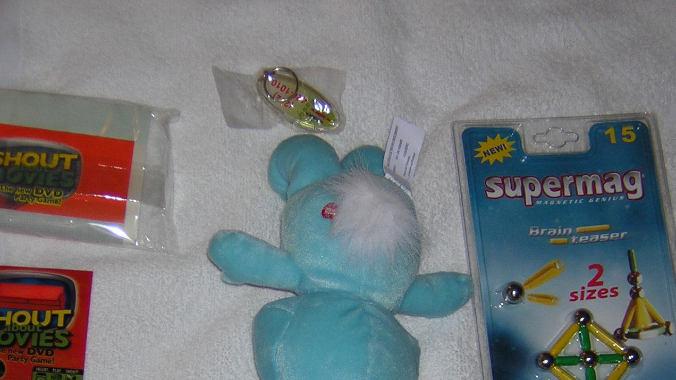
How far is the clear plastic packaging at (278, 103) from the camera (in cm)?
99.7
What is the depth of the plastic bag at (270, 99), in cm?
99.7
